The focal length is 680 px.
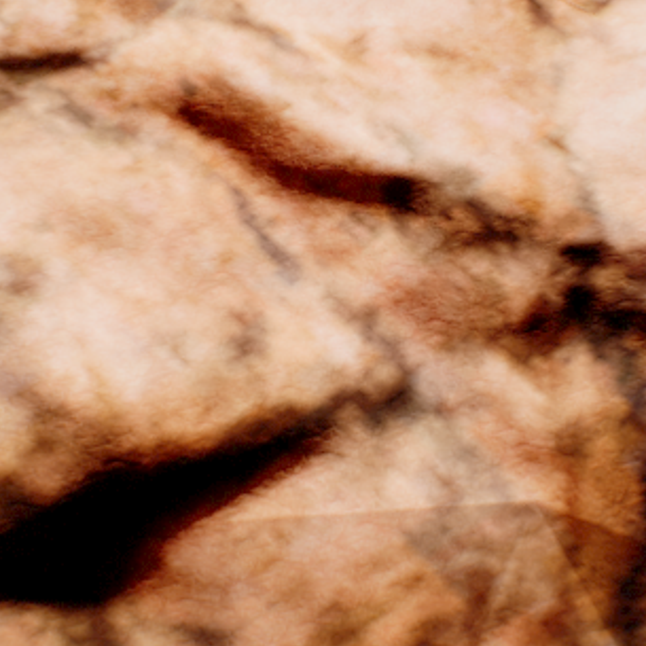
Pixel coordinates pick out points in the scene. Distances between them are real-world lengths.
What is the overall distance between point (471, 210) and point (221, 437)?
1799 mm

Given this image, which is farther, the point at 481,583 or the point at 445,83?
the point at 445,83

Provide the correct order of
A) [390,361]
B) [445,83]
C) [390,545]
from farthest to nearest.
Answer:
1. [445,83]
2. [390,361]
3. [390,545]

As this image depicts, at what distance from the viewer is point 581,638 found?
3.50 m

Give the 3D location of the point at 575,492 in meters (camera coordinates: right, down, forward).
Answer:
(1.21, 0.78, 3.31)

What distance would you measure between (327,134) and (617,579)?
279cm

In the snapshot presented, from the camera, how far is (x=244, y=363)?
11.7ft

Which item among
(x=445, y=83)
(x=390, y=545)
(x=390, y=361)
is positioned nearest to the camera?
(x=390, y=545)

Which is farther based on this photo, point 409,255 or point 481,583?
point 409,255

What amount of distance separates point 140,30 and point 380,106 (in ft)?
5.69

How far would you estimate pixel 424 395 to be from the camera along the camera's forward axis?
3550 mm

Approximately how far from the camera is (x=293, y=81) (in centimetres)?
412

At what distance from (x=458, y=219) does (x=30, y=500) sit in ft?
8.24

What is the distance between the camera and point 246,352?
11.8ft

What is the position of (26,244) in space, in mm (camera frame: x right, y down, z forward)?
(-1616, -454, 3804)

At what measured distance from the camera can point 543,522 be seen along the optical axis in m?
3.39

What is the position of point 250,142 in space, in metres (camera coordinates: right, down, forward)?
(-0.43, -1.11, 4.05)

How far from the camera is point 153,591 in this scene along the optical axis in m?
3.34

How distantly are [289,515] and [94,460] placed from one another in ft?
3.06

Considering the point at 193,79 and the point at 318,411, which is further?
the point at 193,79

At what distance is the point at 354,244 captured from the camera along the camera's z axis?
380 cm

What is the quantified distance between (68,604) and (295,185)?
234 centimetres

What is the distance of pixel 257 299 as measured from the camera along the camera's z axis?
374 centimetres
